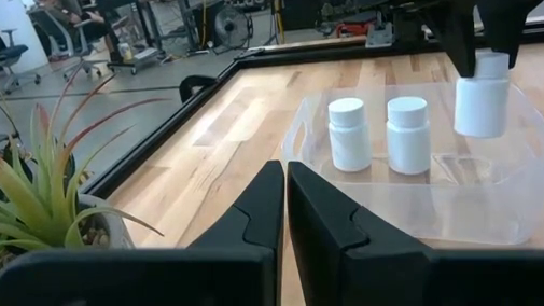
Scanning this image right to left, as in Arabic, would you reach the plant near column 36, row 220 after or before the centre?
after

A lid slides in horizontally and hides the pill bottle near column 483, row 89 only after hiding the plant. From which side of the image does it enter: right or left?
left

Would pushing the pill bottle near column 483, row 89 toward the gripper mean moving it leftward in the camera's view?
yes

